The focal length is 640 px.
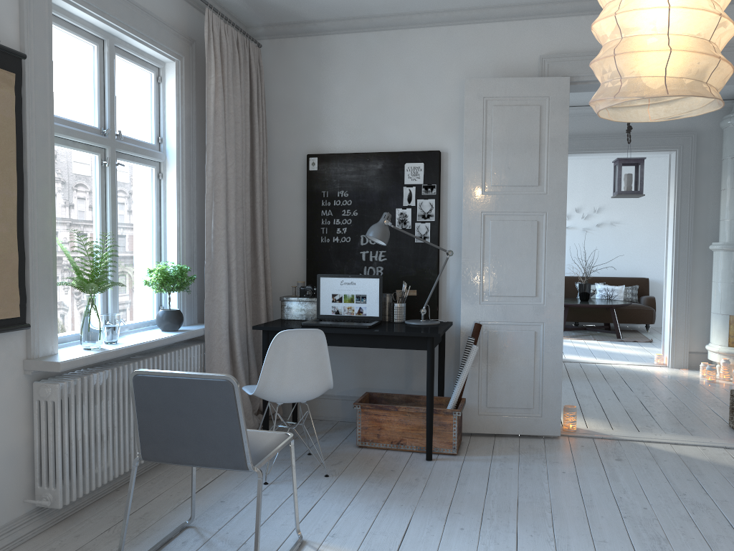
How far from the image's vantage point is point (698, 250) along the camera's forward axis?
6.76m

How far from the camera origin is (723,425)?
4573 millimetres

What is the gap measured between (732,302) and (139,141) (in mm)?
5608

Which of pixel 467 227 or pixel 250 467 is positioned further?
pixel 467 227

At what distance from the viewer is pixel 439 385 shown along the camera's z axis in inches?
166

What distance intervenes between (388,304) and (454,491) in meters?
1.40

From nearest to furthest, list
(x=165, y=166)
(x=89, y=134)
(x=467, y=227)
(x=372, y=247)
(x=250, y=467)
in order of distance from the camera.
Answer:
1. (x=250, y=467)
2. (x=89, y=134)
3. (x=165, y=166)
4. (x=467, y=227)
5. (x=372, y=247)

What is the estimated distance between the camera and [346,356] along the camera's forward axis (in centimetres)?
459

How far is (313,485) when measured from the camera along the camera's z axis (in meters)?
3.33

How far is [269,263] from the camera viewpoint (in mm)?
4538

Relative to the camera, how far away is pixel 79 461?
9.33 feet

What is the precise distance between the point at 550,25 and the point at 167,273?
2.89 metres

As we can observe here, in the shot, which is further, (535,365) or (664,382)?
(664,382)

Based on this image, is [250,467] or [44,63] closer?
[250,467]

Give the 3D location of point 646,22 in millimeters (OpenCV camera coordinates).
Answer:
(664, -629, 1512)

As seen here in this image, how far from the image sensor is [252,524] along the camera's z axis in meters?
2.85

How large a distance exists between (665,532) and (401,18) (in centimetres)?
342

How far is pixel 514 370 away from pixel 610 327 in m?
6.39

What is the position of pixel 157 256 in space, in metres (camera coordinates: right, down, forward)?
(-1.27, -0.19, 3.84)

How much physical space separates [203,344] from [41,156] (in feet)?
5.06

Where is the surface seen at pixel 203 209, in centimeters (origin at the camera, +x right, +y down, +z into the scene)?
(-108, -51, 418)

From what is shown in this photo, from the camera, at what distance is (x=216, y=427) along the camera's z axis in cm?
225

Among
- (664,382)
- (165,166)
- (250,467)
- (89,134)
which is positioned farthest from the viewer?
(664,382)
